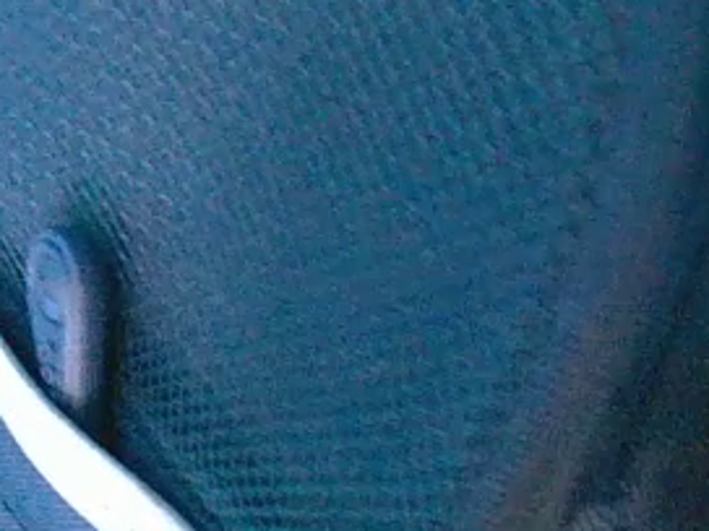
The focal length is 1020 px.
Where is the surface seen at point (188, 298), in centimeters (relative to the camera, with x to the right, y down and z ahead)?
(-1.7, 0.4, 10.9)

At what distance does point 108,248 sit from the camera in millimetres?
119

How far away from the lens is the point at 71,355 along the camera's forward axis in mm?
121

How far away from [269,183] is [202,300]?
1.7cm

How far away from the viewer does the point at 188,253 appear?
0.108 m

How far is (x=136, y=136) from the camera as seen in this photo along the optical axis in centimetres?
11.0

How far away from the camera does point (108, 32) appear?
11.0cm

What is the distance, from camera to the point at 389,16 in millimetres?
82

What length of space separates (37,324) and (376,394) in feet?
0.184

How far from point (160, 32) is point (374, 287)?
3.5 centimetres

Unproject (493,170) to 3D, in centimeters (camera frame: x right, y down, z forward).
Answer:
(1.1, -0.7, 7.8)

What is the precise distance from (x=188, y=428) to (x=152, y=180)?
2.7cm

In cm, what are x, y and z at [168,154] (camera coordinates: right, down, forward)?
(-1.9, -1.1, 10.7)

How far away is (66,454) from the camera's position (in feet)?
0.407

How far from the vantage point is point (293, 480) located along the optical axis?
0.098 m

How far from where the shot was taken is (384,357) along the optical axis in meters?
0.089
